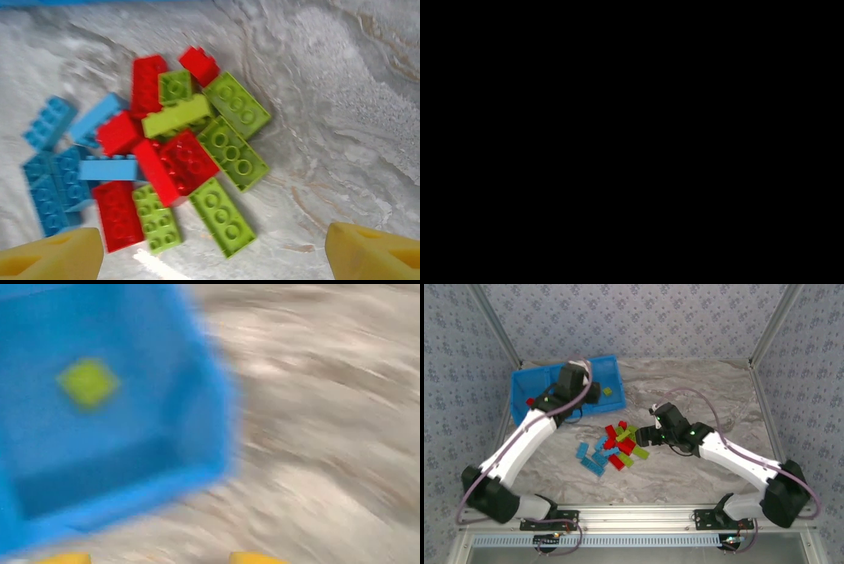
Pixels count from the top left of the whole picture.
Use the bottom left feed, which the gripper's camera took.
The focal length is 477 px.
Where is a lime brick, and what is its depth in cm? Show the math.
Position in the image: (87, 382)
Edge pixels: (71, 365), (106, 400)
Size in the image = √((106 − 71)² + (400 − 365)²) = 49 px
Actual size ≈ 3.9 cm
Depth = focal length × actual size / size in the image = 477 × 3.9 / 49 = 38.0 cm
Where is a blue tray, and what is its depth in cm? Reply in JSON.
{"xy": [189, 363], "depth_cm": 31.5}
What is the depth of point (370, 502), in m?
0.39
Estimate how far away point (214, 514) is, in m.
0.37
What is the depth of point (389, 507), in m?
0.39
